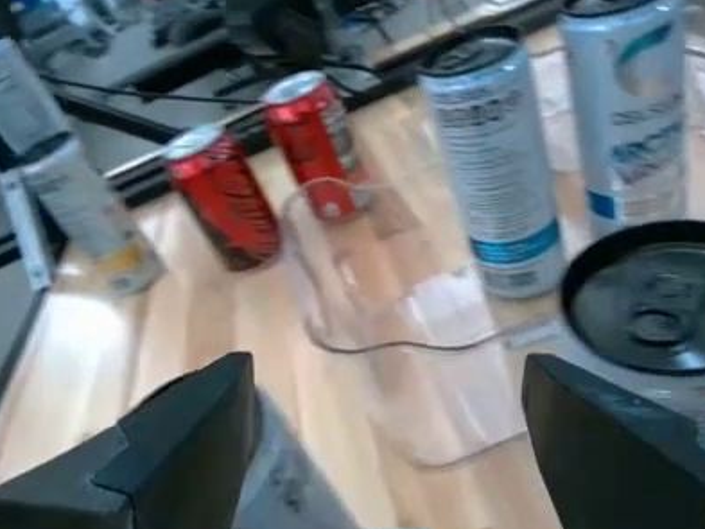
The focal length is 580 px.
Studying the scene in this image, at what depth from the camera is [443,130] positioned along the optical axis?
0.311 meters

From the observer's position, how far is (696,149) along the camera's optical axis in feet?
1.437

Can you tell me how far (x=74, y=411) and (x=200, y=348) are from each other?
0.373 ft

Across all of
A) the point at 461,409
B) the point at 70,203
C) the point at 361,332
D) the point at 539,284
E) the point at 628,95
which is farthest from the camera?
the point at 70,203

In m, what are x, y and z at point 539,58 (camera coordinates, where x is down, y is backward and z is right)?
(-0.228, -0.656, 0.206)

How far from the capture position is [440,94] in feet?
0.978

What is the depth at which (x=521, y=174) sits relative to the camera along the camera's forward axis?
313 mm

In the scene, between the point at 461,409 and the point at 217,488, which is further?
the point at 461,409

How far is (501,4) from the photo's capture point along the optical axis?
794 mm

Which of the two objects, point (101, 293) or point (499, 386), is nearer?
point (499, 386)

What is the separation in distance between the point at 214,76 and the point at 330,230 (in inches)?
27.57

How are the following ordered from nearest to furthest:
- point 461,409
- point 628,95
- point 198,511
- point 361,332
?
point 198,511 → point 628,95 → point 461,409 → point 361,332

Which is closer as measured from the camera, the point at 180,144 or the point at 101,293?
the point at 180,144

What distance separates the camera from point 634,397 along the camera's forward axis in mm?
86

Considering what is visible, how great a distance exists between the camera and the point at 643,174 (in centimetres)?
33.3

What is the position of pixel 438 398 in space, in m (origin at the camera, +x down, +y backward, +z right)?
(0.079, -0.342, 0.050)

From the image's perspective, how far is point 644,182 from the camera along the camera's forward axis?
0.335 m

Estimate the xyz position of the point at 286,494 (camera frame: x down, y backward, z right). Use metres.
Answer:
(0.065, -0.162, -0.019)

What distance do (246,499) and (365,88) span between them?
64.4 centimetres

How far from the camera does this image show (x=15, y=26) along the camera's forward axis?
523mm

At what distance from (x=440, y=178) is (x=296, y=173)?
13.2 centimetres

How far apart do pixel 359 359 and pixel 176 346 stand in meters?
0.175

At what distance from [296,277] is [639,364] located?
378 millimetres
